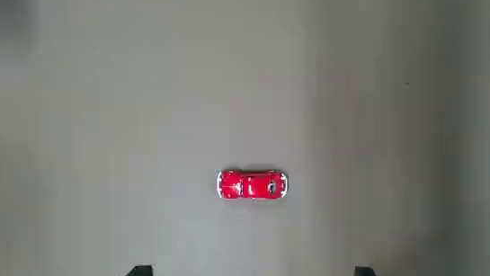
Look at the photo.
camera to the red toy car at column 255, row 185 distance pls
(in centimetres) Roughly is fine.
58 centimetres
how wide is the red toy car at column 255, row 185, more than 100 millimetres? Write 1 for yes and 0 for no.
0
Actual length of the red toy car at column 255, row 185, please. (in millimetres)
118 millimetres
